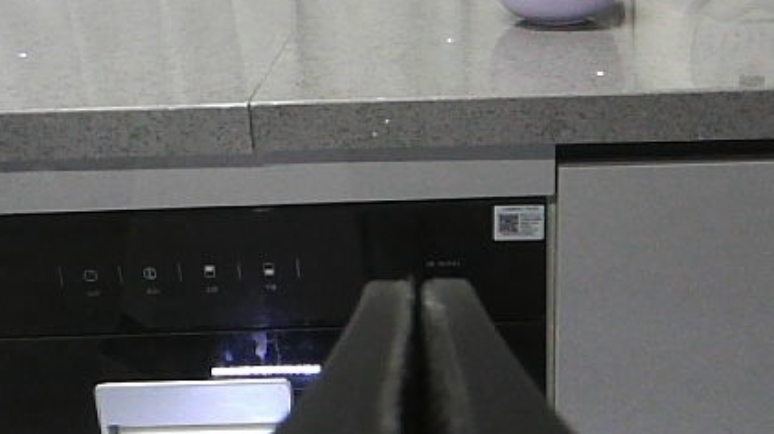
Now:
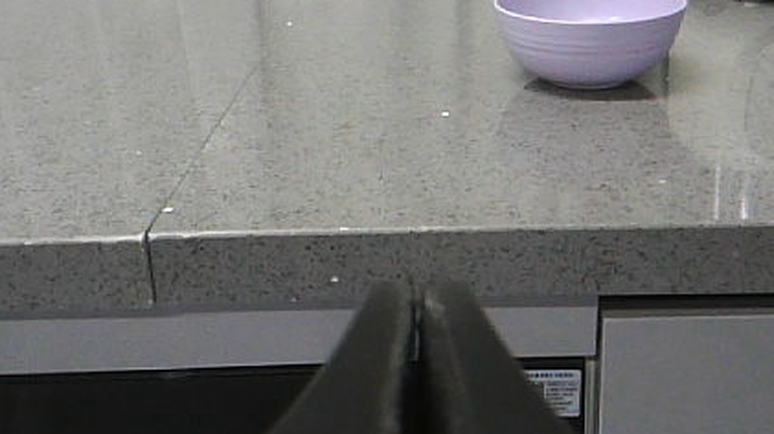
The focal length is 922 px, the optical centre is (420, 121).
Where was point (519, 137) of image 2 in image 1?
[503, 52]
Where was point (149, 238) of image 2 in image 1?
[251, 105]
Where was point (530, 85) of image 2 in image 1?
[515, 24]
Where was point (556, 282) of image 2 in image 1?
[524, 135]
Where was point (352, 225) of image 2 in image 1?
[386, 96]
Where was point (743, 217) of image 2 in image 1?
[650, 89]
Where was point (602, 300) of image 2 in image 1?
[557, 151]
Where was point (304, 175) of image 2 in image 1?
[350, 73]
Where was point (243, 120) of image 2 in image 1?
[301, 46]
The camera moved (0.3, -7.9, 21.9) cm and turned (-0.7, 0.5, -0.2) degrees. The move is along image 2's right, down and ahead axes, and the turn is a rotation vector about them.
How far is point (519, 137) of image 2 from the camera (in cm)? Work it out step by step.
Match in image 1: (503, 52)
Lens distortion: small
With the camera's turn undone = (503, 52) rotated by (0.7, -0.5, 0.2) degrees = (495, 41)
Shift in y = 41 - 137 = -96 px
Pixels from centre = 41 - 121 = -80 px
Depth = (focal length * move down - pixels from centre * move ahead) / shift = (922 * (-7.9) - (-80) * 21.9) / (-96) = (-7283.8 - (-1752)) / (-96) = -5531.8 / (-96) = 57.6 cm
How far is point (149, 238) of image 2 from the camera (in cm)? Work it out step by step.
Match in image 1: (251, 105)
Lens distortion: small
With the camera's turn undone = (251, 105) rotated by (0.7, -0.5, 0.2) degrees = (243, 93)
Shift in y = 93 - 238 = -145 px
Pixels from centre = 93 - 121 = -28 px
Depth = (focal length * move down - pixels from centre * move ahead) / shift = (922 * (-7.9) - (-28) * 21.9) / (-145) = (-7283.8 - (-613.2)) / (-145) = -6670.6 / (-145) = 46.0 cm
